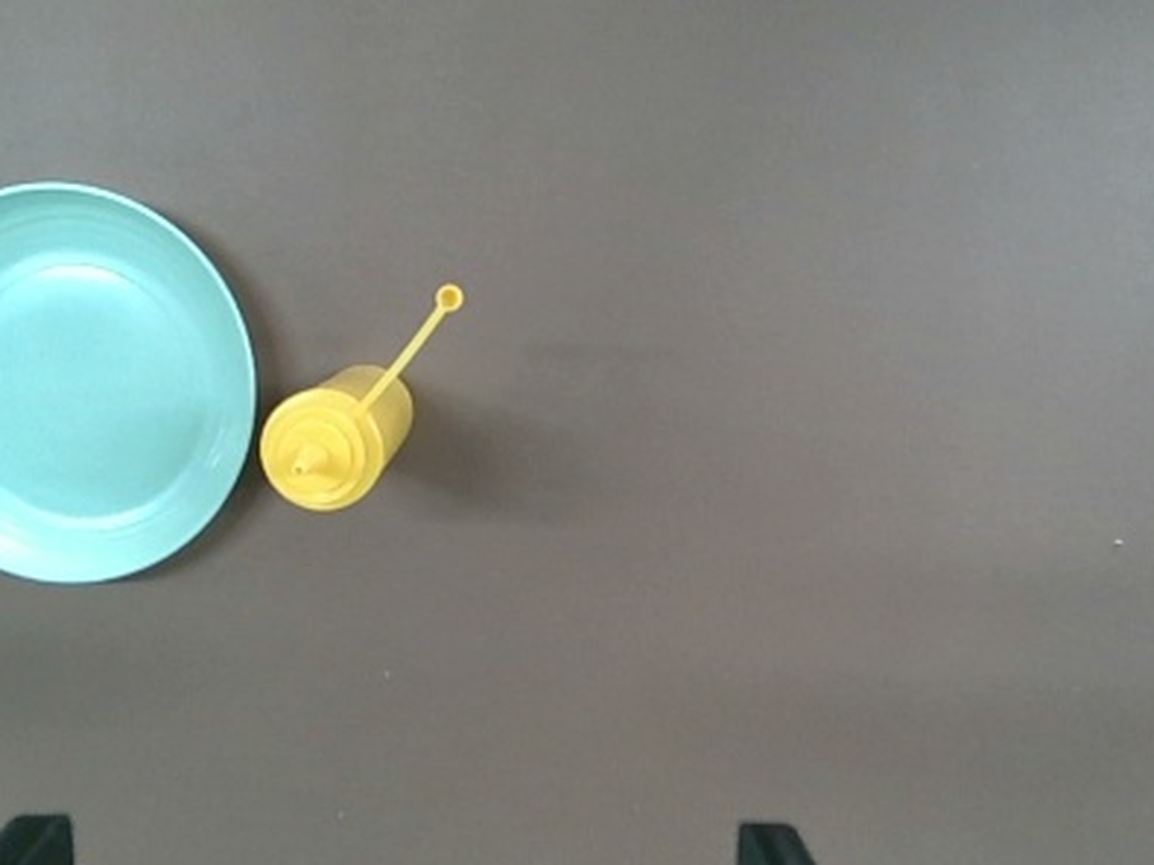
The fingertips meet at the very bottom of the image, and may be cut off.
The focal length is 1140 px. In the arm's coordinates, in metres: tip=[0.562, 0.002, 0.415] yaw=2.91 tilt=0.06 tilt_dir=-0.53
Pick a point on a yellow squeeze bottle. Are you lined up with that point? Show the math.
Yellow squeeze bottle: at (328, 436)
Going straight down, the gripper lands at: (504, 469)
Gap right in the image ≈ -0.061 m
Gap up in the image ≈ 0.034 m
Image right, in the arm's axes = (cos(yaw), sin(yaw)) = (cos(2.91), sin(2.91)) = (-0.973, 0.230)
Image up, in the arm's axes = (-sin(yaw), cos(yaw)) = (-0.230, -0.973)
Move = gap right × image right + gap up × image up = -0.061 × (-0.973, 0.230) + 0.034 × (-0.230, -0.973) = (0.052, -0.047) m
Target = tip + move = (0.562, 0.002) + (0.052, -0.047) = (0.614, -0.045) m
Distance to move = √(0.052² + (-0.047)²) = 0.070 m
Lined up (within 0.02 m)? 0.070 ≥ 0.02, so no
